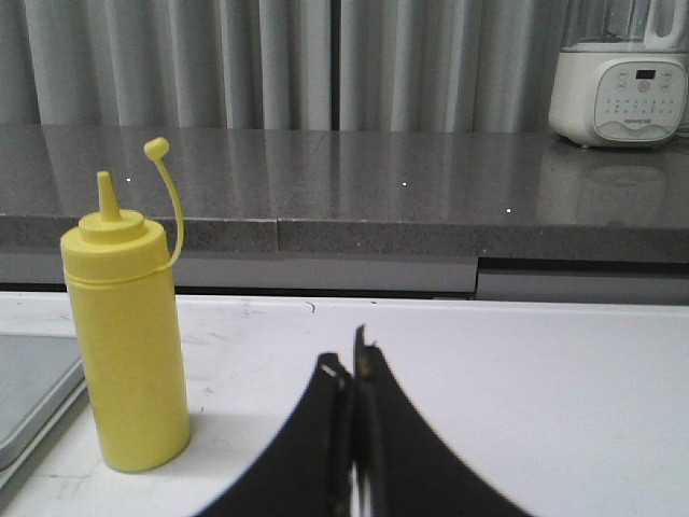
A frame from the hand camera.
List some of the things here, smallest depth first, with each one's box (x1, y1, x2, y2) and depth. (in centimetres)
- yellow squeeze bottle: [60, 138, 191, 472], 31.4 cm
- gray tray: [0, 334, 83, 471], 40.9 cm
- white blender: [549, 0, 689, 146], 83.5 cm
- gray curtain: [0, 0, 566, 131], 110.1 cm

